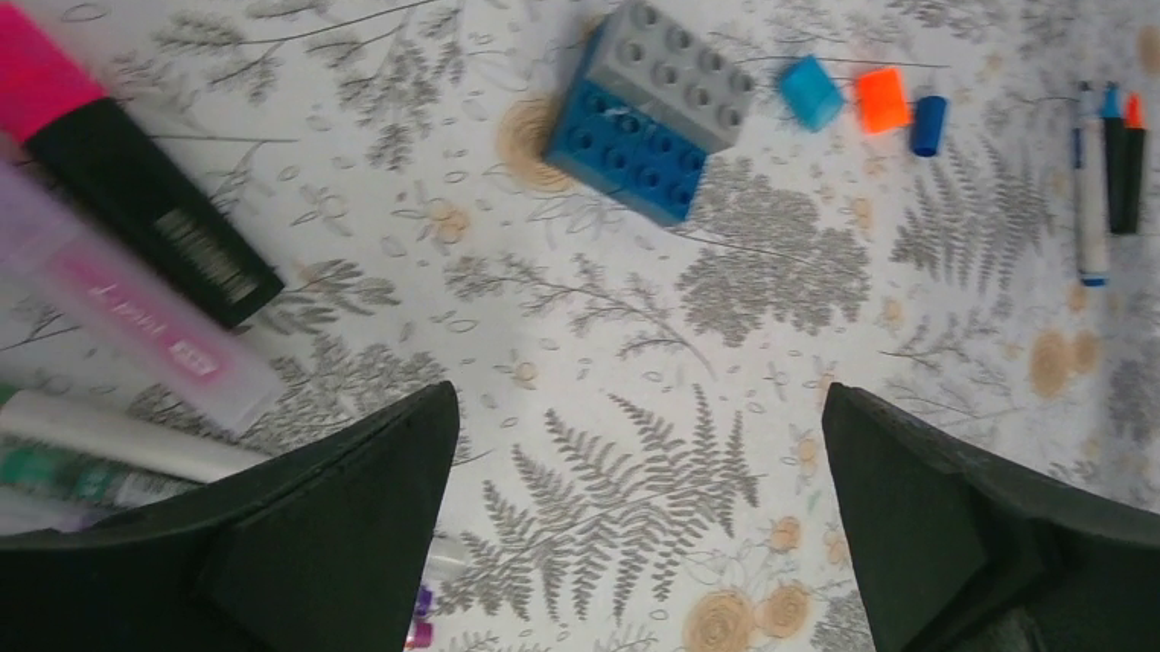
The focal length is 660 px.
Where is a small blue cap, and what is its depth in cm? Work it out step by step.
Pixel: (929, 110)
Edges: (922, 156), (934, 97)
Size in the image = √((934 - 922)² + (156 - 97)²) = 60 px
Actual size ≈ 3.5 cm
Depth = focal length × actual size / size in the image = 660 × 3.5 / 60 = 38.5 cm
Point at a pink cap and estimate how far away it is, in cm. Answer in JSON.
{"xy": [46, 87], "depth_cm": 18.4}
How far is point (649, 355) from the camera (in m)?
0.293
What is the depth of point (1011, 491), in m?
0.084
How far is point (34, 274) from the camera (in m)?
0.183
